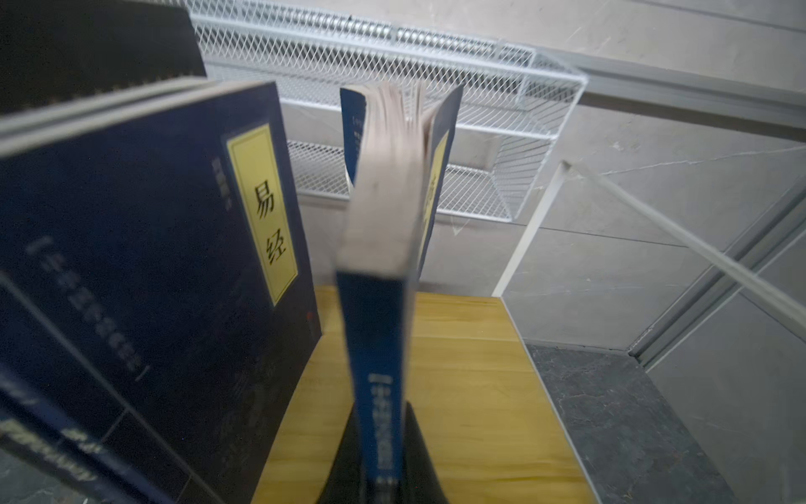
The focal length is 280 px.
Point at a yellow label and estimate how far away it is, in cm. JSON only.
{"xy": [250, 148], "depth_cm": 12.9}
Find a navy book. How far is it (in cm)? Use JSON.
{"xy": [160, 331], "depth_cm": 9.5}
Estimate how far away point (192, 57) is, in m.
0.145
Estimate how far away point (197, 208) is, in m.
0.104
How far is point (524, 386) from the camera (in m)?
0.243
